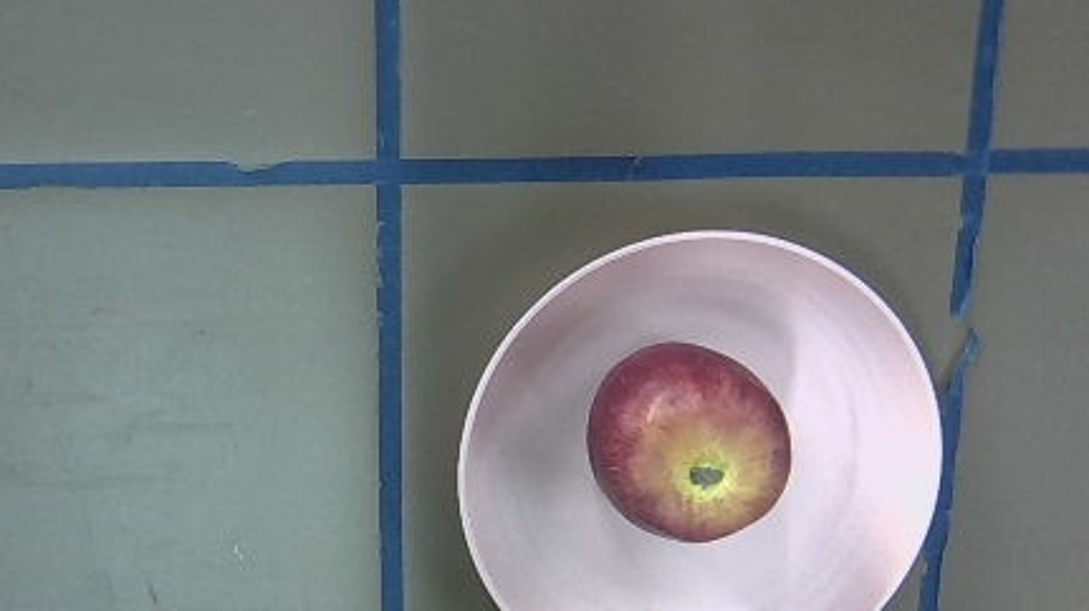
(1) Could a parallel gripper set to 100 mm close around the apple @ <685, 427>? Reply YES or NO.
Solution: YES
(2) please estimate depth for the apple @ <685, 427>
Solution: Looks like 425 mm.
